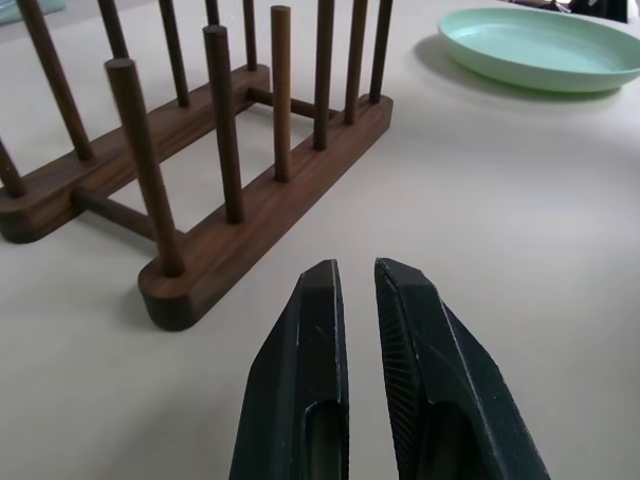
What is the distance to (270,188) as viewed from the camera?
19.6 cm

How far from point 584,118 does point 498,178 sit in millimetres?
124

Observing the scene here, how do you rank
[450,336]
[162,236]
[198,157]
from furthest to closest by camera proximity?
[198,157] → [162,236] → [450,336]

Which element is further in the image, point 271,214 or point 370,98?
point 370,98

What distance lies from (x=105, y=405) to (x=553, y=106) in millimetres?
350

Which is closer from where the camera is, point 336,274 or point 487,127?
point 336,274

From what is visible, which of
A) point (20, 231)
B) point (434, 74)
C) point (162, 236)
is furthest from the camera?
point (434, 74)

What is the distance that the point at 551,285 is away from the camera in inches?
7.19

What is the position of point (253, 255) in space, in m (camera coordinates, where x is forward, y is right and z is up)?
(0.182, -0.029, -0.007)

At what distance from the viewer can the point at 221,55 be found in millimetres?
130

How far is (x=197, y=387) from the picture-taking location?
14.4 centimetres

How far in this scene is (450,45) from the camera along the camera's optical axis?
13.80 inches

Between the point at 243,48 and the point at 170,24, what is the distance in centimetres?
13.6

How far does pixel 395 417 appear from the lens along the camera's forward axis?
76 mm

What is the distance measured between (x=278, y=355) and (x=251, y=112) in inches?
9.84

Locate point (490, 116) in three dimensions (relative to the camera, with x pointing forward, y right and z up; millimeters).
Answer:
(302, 124, 90)

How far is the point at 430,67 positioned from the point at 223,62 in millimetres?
281

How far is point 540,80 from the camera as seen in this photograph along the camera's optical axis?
1.021ft

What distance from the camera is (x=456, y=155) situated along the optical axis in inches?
10.27

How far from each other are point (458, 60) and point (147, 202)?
30.9 cm

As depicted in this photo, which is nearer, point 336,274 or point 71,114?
point 336,274

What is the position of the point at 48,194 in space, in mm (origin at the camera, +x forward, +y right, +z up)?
(192, -127, 21)

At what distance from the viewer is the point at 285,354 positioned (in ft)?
0.222
